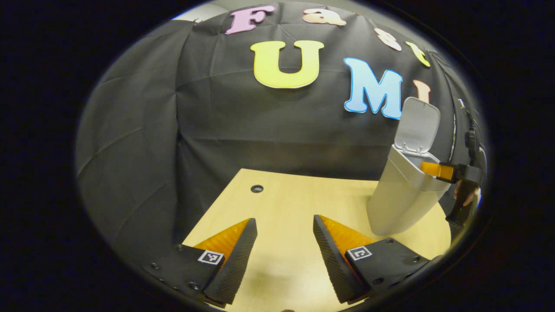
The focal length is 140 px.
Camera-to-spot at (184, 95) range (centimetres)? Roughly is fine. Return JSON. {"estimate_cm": 55}
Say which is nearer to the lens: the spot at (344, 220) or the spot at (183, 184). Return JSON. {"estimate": "spot at (344, 220)"}
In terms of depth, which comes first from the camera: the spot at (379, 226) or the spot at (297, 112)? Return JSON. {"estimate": "spot at (379, 226)"}
